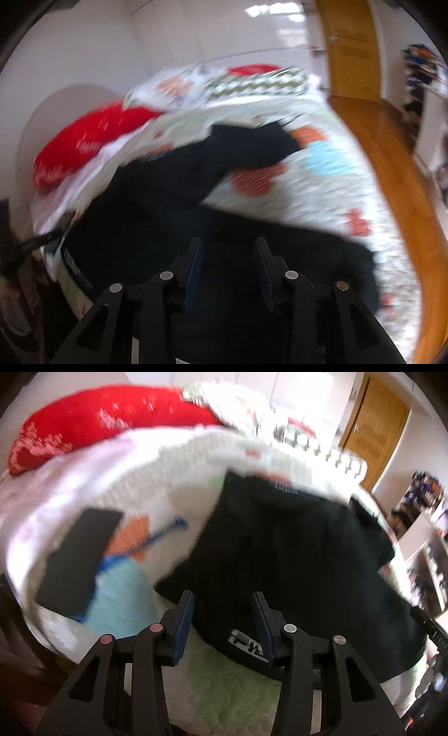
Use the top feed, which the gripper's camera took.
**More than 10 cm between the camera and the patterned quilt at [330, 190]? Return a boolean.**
True

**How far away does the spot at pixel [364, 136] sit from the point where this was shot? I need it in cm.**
111.6 cm

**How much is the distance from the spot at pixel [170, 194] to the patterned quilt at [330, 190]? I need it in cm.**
23.4 cm

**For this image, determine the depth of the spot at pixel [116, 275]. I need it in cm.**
18.2 cm

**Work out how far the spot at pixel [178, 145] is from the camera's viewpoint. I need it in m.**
0.428 m

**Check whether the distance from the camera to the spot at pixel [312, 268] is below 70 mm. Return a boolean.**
False

